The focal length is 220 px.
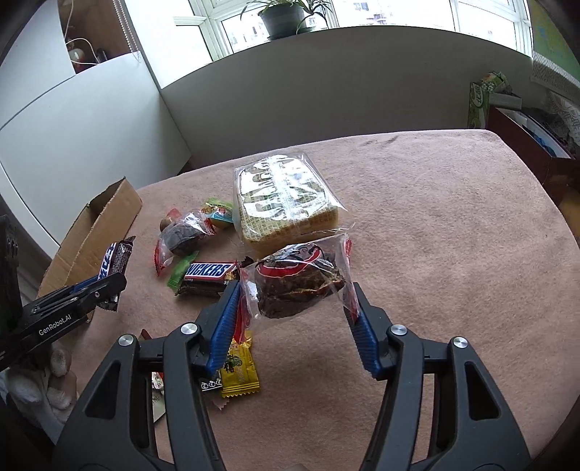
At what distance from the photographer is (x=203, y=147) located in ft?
2.600

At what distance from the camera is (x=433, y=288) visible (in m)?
0.129

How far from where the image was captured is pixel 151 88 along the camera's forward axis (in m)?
0.568

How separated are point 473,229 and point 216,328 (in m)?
0.205

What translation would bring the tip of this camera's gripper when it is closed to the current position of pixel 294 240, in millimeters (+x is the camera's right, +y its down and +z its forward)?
(1, -28, 50)

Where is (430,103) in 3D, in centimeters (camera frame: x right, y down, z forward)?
(47.5, -43.1, 56.5)

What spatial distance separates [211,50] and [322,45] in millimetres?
955

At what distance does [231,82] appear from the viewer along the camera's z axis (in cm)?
59.9

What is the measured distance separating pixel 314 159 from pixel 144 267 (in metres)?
0.257

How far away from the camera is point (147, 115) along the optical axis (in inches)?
22.57

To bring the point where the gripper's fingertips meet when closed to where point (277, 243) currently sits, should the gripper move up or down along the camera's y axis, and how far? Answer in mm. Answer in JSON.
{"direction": "up", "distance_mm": 25}

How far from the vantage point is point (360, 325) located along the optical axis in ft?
0.271

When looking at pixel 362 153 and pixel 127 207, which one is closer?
pixel 362 153

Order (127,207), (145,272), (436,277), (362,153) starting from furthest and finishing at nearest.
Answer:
1. (127,207)
2. (362,153)
3. (145,272)
4. (436,277)

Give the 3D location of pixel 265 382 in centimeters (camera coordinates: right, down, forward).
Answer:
(-1.7, 10.0, 11.9)

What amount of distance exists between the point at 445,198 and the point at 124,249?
0.330 m

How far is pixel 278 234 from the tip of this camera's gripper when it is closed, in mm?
56

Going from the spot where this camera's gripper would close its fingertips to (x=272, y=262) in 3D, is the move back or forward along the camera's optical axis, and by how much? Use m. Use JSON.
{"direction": "back", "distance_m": 0.024}

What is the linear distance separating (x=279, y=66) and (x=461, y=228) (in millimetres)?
671

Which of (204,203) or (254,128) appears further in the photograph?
(254,128)

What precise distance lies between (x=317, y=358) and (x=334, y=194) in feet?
0.519

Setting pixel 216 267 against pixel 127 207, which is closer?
pixel 216 267

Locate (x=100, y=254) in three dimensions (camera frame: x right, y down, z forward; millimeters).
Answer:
(-277, 38, 234)

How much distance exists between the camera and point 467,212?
16.0 cm

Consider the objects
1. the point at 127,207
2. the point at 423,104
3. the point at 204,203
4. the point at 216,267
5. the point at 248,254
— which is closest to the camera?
the point at 216,267

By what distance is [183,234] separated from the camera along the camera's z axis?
0.212 metres

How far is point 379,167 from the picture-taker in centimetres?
23.5
